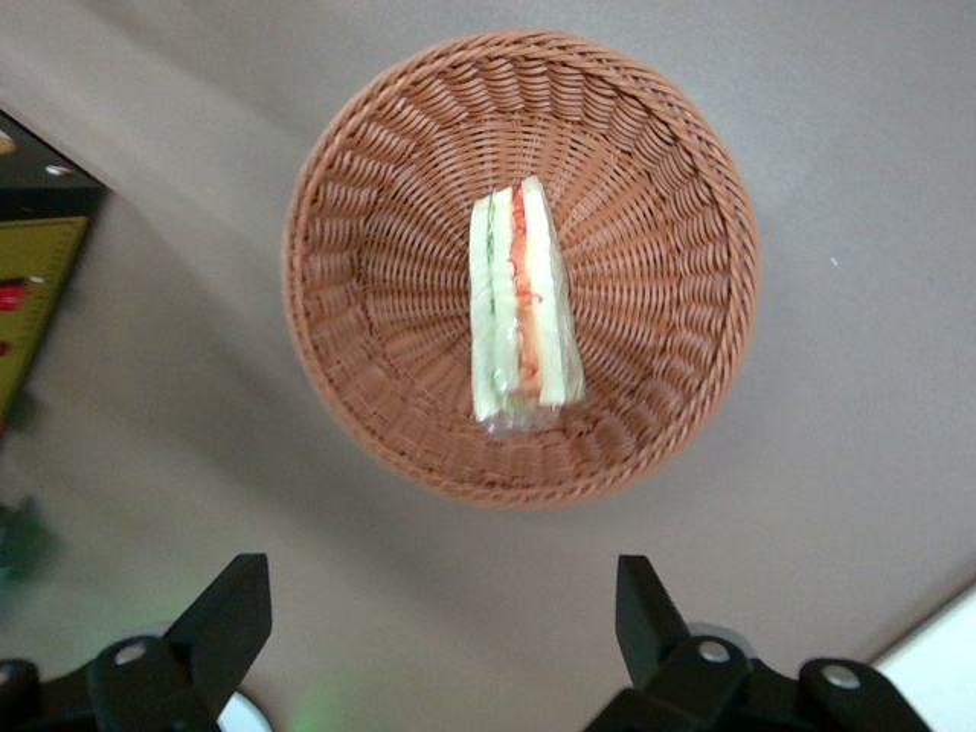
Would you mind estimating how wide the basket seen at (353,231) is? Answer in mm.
It measures about 289 mm.
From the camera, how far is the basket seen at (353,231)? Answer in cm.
Somewhere near 40.3 cm.
